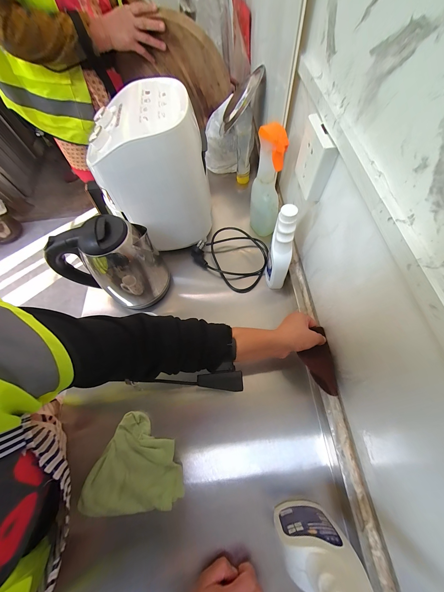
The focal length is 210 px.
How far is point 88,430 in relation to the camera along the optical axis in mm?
471

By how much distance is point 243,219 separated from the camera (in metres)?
0.78

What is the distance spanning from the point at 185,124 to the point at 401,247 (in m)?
0.38

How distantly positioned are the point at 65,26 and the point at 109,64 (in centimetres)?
11.6

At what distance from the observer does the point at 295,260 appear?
511 mm

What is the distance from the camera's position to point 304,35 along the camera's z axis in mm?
344

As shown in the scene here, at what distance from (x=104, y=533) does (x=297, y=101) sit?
898 millimetres

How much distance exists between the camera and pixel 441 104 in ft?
0.53

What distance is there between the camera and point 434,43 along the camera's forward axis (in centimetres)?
16.2

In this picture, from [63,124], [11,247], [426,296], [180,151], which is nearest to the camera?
[426,296]

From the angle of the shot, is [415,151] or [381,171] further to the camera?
[381,171]

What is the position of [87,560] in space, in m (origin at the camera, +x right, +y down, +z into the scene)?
(-0.244, 0.482, 0.390)

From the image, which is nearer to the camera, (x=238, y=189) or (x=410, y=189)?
(x=410, y=189)

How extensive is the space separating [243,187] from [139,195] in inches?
14.94

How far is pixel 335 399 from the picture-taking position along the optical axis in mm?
377

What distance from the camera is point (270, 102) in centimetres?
59.3

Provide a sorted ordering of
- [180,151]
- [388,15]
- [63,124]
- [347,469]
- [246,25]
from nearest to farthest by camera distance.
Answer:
1. [388,15]
2. [347,469]
3. [180,151]
4. [246,25]
5. [63,124]

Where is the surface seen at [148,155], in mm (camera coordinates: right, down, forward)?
(-137, -260, 398)

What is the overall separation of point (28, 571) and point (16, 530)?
65 mm

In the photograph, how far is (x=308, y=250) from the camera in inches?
17.37

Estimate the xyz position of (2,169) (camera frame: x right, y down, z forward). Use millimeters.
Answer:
(-1904, -1097, 1858)

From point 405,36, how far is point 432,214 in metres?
0.16

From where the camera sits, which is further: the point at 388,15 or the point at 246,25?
the point at 246,25
